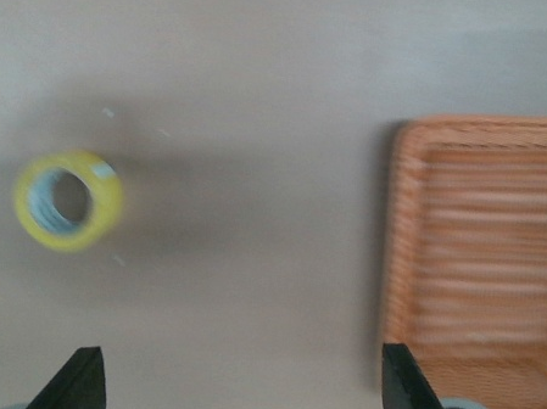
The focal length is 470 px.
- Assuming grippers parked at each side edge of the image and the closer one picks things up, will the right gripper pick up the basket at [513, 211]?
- yes
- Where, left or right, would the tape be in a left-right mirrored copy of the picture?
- right
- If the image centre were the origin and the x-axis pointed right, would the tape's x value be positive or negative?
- negative
